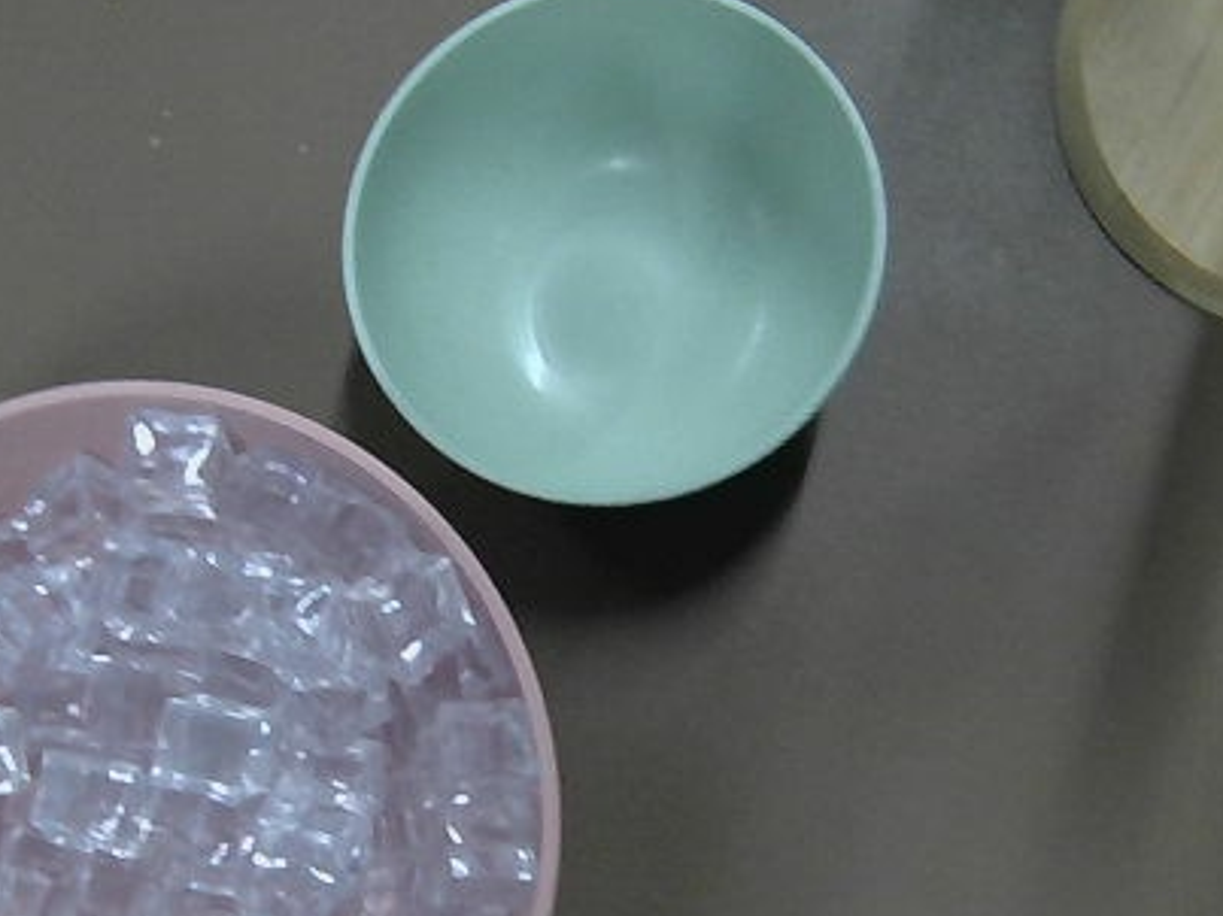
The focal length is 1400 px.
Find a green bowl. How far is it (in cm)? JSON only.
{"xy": [617, 195], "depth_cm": 40.2}
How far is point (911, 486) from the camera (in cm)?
39.3
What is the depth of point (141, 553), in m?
0.347
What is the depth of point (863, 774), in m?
0.388
